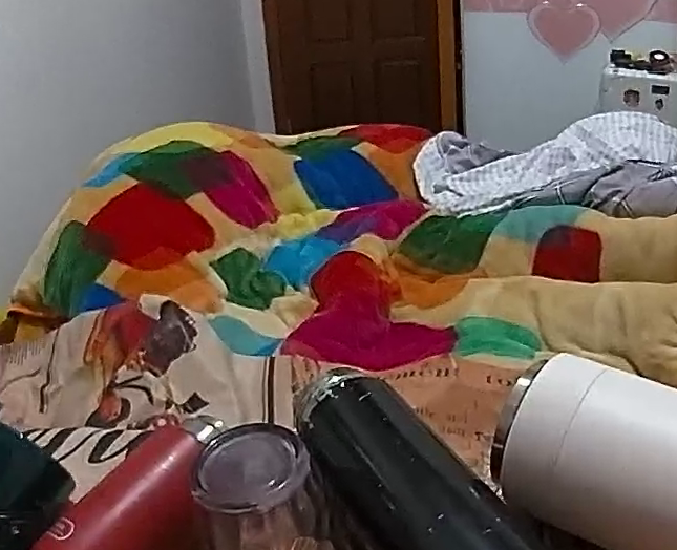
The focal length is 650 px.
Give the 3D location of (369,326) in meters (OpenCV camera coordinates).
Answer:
(0.034, 0.056, 0.700)

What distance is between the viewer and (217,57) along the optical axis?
109.55 inches

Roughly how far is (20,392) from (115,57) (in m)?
1.688

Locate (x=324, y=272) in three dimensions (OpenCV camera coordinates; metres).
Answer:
(-0.017, -0.004, 0.827)

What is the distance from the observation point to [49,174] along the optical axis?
184.6 centimetres

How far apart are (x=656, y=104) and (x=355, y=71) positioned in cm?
157.1

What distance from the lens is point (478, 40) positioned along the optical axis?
2.106 meters

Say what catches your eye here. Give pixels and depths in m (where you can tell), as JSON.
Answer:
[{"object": "black flask", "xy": [461, 549], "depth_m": 0.241}, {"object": "colourful blanket", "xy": [356, 245], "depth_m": 0.862}, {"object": "white tumbler", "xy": [655, 470], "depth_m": 0.245}, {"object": "upside-down clear glass", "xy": [272, 538]}, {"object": "red bottle", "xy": [120, 517], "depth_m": 0.297}]

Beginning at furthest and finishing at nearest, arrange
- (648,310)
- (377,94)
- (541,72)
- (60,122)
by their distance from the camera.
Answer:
(377,94) → (541,72) → (60,122) → (648,310)

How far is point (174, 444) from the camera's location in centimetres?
33.5

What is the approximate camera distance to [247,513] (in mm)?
254

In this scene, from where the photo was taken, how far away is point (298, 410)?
1.180 feet

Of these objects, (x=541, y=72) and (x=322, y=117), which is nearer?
(x=541, y=72)

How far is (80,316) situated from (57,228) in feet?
0.874

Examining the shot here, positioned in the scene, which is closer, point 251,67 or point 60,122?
point 60,122

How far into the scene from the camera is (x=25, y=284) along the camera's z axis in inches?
37.65

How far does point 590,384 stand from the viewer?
0.284 m

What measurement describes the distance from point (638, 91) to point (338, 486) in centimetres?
171.5
